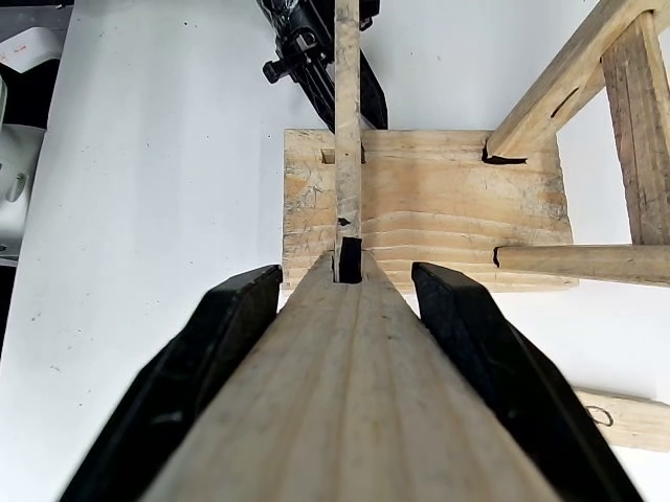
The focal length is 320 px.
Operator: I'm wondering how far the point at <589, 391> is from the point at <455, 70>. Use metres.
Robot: That's roughly 0.285 metres.
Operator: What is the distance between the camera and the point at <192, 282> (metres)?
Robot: Roughly 0.257 metres.
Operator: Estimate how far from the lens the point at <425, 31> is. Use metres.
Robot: 0.295 metres.
